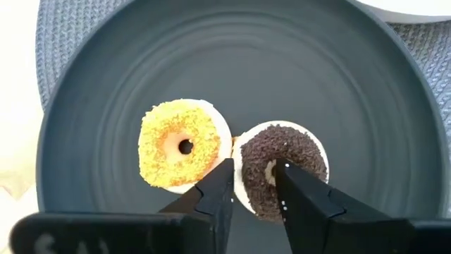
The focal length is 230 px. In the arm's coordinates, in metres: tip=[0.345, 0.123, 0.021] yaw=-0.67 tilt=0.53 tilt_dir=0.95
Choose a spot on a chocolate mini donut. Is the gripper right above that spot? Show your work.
Chocolate mini donut: pixel (282, 144)
Going straight down, the gripper lands at: (248, 169)
Error right in the image ≈ 0.016 m
Error up in the image ≈ 0.011 m
Image right, in the arm's axes = (cos(yaw), sin(yaw)) = (cos(-0.67), sin(-0.67)) = (0.784, -0.621)
Image up, in the arm's axes = (-sin(yaw), cos(yaw)) = (0.621, 0.784)
Move = error right · image right + error up · image up = 0.016 · (0.784, -0.621) + 0.011 · (0.621, 0.784) = (0.019, -0.001) m
New position = tip + move = (0.345, 0.123) + (0.019, -0.001) = (0.364, 0.122) m
Length of the move = √(0.019² + (-0.001)²) = 0.019 m
Lined up (within 0.02 m)? 0.019 < 0.02, so yes
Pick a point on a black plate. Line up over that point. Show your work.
Black plate: pixel (85, 106)
Going straight down, the gripper lands at: (248, 169)
Error right in the image ≈ -0.082 m
Error up in the image ≈ 0.032 m
Image right, in the arm's axes = (cos(yaw), sin(yaw)) = (cos(-0.67), sin(-0.67)) = (0.784, -0.621)
Image up, in the arm's axes = (-sin(yaw), cos(yaw)) = (0.621, 0.784)
Move = error right · image right + error up · image up = -0.082 · (0.784, -0.621) + 0.032 · (0.621, 0.784) = (-0.044, 0.076) m
New position = tip + move = (0.345, 0.123) + (-0.044, 0.076) = (0.301, 0.199) m
Length of the move = √((-0.044)² + 0.076²) = 0.088 m
Lined up to begin with (within 0.02 m)? 0.088 ≥ 0.02, so no
